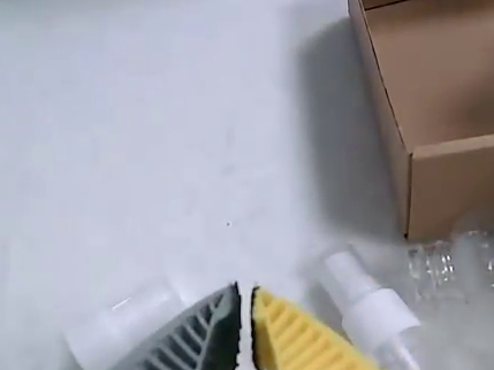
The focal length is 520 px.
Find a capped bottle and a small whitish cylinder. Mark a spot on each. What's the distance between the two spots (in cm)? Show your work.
Capped bottle: pixel (372, 309), depth ≈ 16.5 cm
Small whitish cylinder: pixel (115, 326), depth ≈ 19.2 cm
Offset across the image ≈ 8.9 cm
Depth offset = 19.2 − 16.5 = 2.7 cm
Distance = √(offset across the image² + depth offset²) = √(8.9² + 2.7²) = 9.3 cm
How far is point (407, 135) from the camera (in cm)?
22.1
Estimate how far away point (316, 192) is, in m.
0.217
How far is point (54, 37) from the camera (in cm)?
30.3
